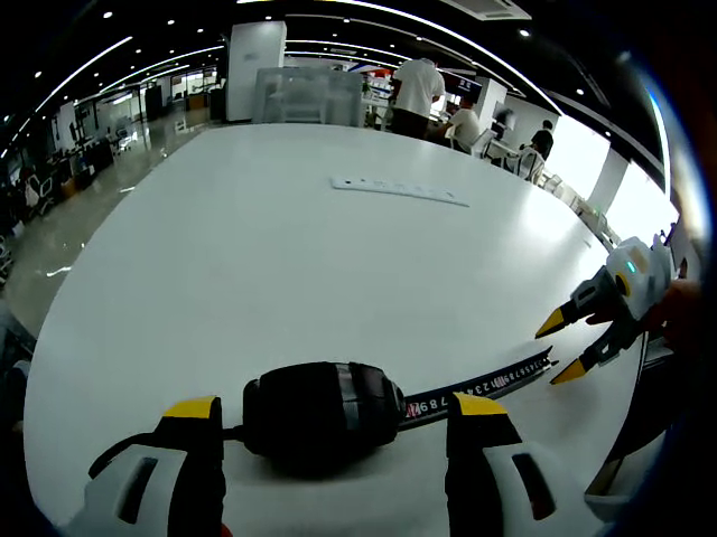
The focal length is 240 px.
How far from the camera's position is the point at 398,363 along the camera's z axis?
7.40 inches

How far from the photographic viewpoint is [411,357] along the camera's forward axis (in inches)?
7.59

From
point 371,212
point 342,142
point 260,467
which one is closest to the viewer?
point 260,467

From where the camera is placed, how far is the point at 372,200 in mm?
363

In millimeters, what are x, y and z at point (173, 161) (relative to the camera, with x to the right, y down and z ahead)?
(-420, -297, 415)

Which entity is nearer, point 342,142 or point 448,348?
point 448,348

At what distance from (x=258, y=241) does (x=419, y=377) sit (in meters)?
0.221

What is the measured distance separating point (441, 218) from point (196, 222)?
37.6 centimetres

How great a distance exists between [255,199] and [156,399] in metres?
0.290

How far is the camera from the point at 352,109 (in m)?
0.815

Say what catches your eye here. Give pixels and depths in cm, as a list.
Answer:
- black tape measure case (323, 407): 8.2 cm

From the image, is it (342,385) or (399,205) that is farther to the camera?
(399,205)

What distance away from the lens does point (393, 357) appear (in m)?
0.191

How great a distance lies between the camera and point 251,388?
0.326 ft

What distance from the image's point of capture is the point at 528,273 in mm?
316

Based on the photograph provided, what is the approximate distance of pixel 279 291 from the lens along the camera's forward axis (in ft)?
0.718

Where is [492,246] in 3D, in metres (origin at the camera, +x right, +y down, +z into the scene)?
(0.248, -0.061, 0.343)

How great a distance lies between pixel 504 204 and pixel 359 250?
514 millimetres
